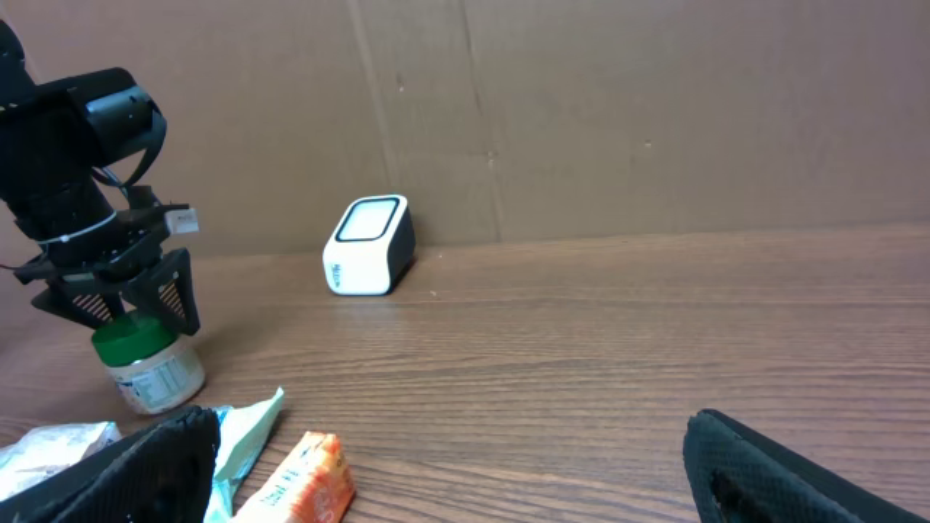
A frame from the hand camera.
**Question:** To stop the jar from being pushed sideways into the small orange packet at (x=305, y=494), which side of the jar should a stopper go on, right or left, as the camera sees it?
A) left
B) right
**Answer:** B)

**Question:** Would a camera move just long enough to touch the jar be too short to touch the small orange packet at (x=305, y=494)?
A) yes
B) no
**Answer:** B)

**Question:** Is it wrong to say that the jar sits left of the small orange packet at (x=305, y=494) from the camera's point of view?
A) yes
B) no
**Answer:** B)

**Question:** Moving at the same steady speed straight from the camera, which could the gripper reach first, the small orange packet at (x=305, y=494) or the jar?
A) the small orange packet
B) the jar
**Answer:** A)

